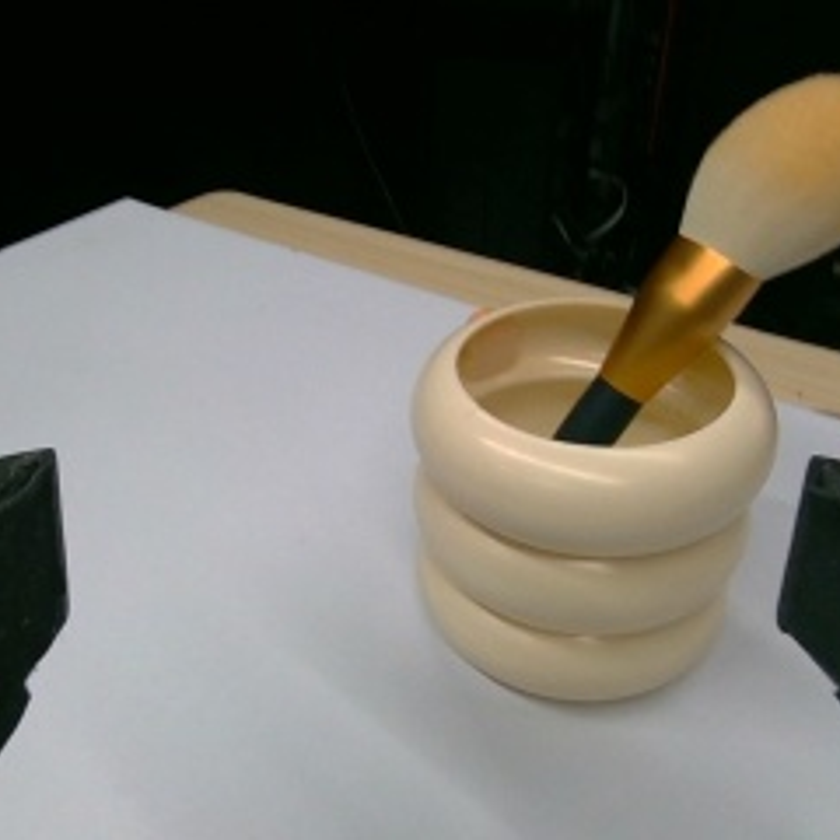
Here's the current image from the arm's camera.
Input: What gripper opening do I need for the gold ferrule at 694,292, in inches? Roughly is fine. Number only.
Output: 1
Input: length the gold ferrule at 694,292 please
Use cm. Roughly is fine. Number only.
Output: 5
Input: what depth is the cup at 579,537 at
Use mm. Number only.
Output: 193
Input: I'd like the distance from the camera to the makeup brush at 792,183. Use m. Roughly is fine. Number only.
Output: 0.19
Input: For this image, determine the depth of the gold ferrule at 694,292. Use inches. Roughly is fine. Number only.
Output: 8
